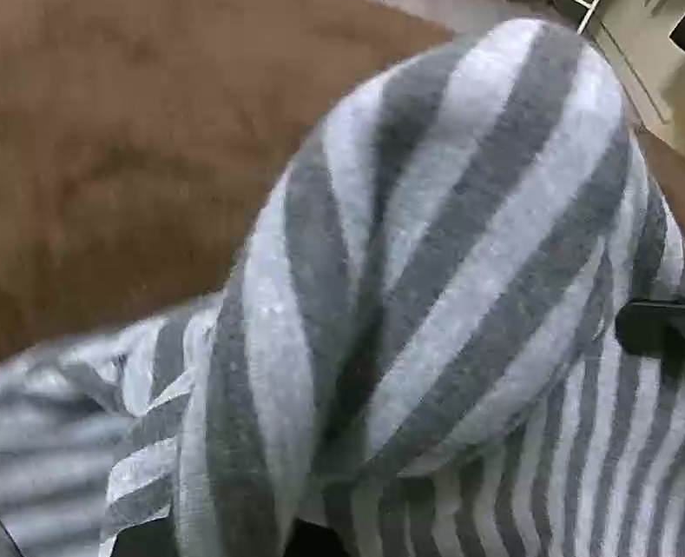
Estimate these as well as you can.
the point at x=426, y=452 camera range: 4.8 inches
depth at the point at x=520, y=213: 4.4 inches
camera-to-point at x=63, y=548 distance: 5.0 inches
